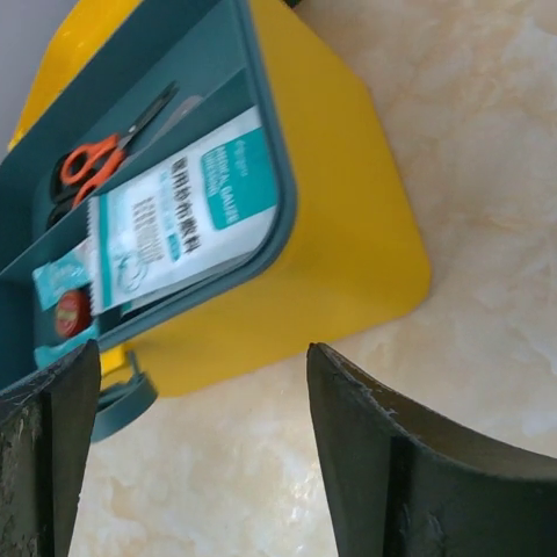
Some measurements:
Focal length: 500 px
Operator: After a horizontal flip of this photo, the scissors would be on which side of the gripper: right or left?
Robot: right
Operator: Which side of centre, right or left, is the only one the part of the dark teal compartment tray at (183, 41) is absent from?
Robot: right
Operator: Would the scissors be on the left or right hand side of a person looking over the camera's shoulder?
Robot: left
